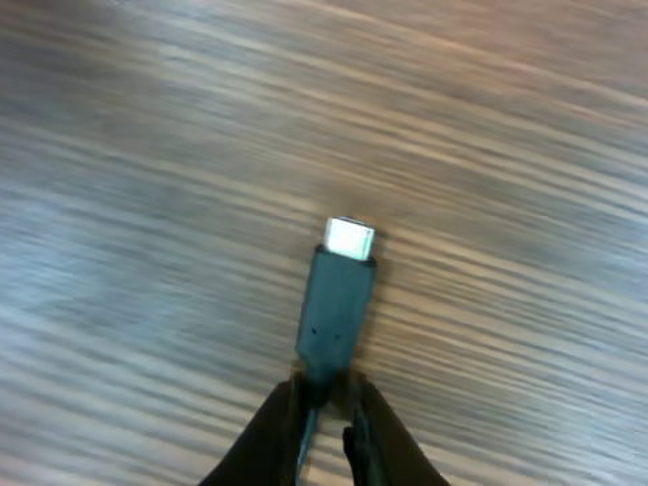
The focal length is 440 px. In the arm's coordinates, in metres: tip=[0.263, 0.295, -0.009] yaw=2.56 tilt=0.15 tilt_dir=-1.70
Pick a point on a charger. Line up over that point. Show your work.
Charger: at (335, 309)
Going straight down, the gripper lands at: (327, 402)
Offset right in the picture ≈ 0.002 m
Offset up in the picture ≈ 0.023 m
Picture right, in the arm's axes = (cos(yaw), sin(yaw)) = (cos(2.56), sin(2.56)) = (-0.836, 0.549)
Picture up, in the arm's axes = (-sin(yaw), cos(yaw)) = (-0.549, -0.836)
Move = offset right * picture right + offset up * picture up = 0.002 * (-0.836, 0.549) + 0.023 * (-0.549, -0.836) = (-0.014, -0.018) m
Goal = tip + move = (0.263, 0.295) + (-0.014, -0.018) = (0.249, 0.277) m
Length of the move = sqrt((-0.014)^2 + (-0.018)^2) = 0.023 m
Lined up to begin with (within 0.02 m)? 0.023 >= 0.02, so no
